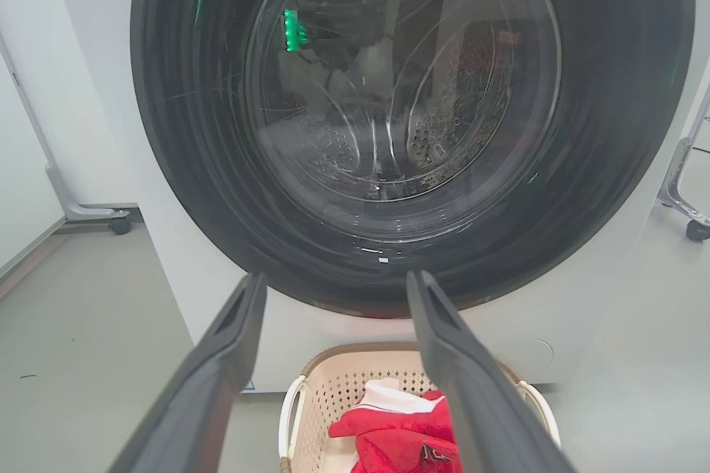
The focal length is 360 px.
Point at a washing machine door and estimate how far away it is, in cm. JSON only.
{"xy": [205, 182], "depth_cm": 36.2}
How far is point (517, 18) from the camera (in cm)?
30.6
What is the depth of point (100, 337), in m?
0.727
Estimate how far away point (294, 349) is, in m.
0.511
